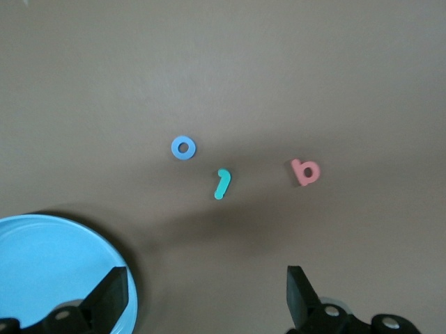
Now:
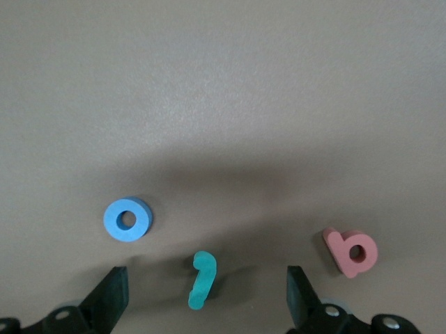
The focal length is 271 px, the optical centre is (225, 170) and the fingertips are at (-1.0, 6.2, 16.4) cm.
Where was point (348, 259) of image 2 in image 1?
[303, 176]
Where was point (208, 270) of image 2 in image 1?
[225, 178]
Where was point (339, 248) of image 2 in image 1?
[298, 169]
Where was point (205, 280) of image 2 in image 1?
[224, 183]
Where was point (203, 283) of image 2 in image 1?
[223, 184]
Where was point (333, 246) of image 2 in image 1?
[295, 167]
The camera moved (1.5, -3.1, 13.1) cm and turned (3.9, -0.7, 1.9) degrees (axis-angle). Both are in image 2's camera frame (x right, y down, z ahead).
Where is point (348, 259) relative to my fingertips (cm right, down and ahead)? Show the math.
In image 1: (303, 176)
Lens distortion: small
Corrected for the turn = (303, 176) rotated by (-3.9, 0.7, -1.9) degrees = (307, 192)
Shift in y = 192 - 259 = -67 px
Pixels from centre = 192 - 170 = 22 px
Depth = (focal length * move down - pixels from centre * move ahead) / shift = (271 * (-3.1) - 22 * 13.1) / (-67) = (-840.1 - 288.2) / (-67) = -1128.3 / (-67) = 16.8 cm
Right of the camera ≈ 7.8 cm
Down from the camera ≈ 5.7 cm
Offset = (right, down, depth) - fingertips = (7.8, 5.7, 16.8) - (-1.0, 6.2, 16.4) = (8.8, -0.5, 0.4) cm
Would the fingertips close on that exact spot? no
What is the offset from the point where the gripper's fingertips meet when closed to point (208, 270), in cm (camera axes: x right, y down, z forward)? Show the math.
In image 1: (225, 178)
Lens distortion: small
Corrected for the turn = (225, 178) rotated by (-3.9, 0.7, -1.9) degrees = (229, 196)
Shift in y = 196 - 270 = -74 px
Pixels from centre = 196 - 170 = 26 px
Depth = (focal length * move down - pixels from centre * move ahead) / shift = (271 * (-3.1) - 26 * 13.1) / (-74) = (-840.1 - 340.6) / (-74) = -1180.7 / (-74) = 16.0 cm
Right of the camera = (x - centre x) * depth / focal length = (208 - 225) * 16.0 / 271 = -1.0 cm
Down from the camera = (y - centre y) * depth / focal length = (270 - 170) * 16.0 / 271 = 5.9 cm
Offset = (right, down, depth) - fingertips = (-1.0, 5.9, 16.0) - (-1.0, 6.2, 16.4) = (0.0, -0.3, -0.4) cm
Would the fingertips close on that exact spot? yes
